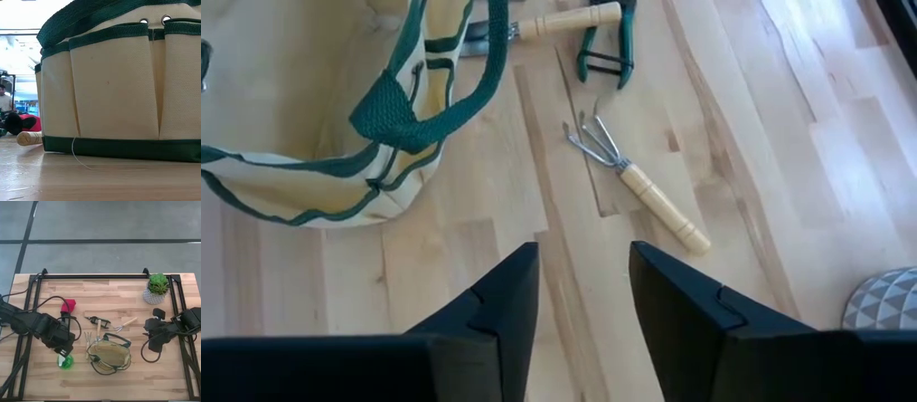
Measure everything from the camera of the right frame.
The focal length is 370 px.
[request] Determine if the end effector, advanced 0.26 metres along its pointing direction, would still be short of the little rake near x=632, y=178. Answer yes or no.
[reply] No.
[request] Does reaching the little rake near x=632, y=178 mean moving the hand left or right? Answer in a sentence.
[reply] To line up with the little rake near x=632, y=178, the gripper must shift right.
